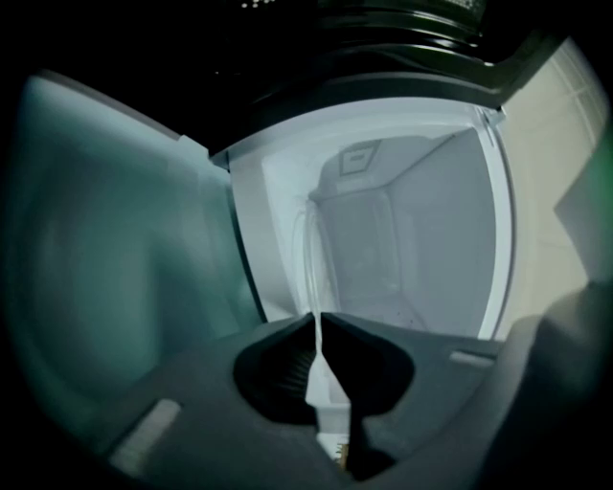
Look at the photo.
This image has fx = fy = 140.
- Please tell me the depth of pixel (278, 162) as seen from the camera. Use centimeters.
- Around 10.2 centimeters.
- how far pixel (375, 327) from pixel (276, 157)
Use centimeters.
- Around 12.8 centimeters.
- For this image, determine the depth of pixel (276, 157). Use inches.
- Around 3.8 inches.
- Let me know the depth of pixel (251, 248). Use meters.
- Around 0.097 meters.
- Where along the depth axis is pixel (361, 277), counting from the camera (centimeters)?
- Around 35.7 centimeters.
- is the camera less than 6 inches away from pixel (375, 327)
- Yes.
